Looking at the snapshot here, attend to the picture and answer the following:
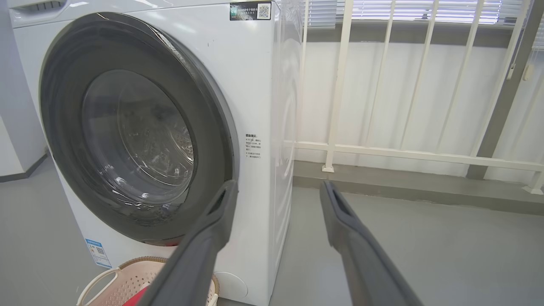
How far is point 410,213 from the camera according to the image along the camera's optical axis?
1.06 meters

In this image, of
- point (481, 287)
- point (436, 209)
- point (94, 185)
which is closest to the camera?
point (94, 185)

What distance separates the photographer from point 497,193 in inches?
44.40

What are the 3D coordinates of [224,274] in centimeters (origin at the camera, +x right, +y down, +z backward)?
(-12.5, 28.3, -56.0)

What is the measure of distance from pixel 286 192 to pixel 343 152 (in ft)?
2.83

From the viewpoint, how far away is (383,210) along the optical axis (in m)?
1.09

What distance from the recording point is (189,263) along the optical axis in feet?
0.22

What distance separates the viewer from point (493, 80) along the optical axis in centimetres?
110.7

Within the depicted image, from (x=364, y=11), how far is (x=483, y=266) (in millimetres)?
1271

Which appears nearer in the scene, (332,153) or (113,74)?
(113,74)

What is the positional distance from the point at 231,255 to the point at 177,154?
285 millimetres

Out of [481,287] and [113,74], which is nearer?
[113,74]

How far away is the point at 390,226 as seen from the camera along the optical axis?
96.9 centimetres

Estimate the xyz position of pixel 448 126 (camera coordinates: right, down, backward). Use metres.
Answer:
(0.981, -0.244, -1.122)

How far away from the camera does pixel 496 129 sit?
1183mm

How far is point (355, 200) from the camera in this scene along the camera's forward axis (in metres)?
1.17

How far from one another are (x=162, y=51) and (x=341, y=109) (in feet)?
3.84

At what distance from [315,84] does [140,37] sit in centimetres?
111.9

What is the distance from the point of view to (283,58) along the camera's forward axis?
401mm

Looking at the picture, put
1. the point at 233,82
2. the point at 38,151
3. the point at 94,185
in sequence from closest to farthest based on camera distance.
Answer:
the point at 233,82 → the point at 94,185 → the point at 38,151

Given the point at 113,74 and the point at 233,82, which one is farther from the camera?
the point at 113,74

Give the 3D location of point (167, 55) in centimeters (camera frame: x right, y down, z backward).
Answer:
(-16.9, -18.6, -33.6)

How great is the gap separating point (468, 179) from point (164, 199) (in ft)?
5.64
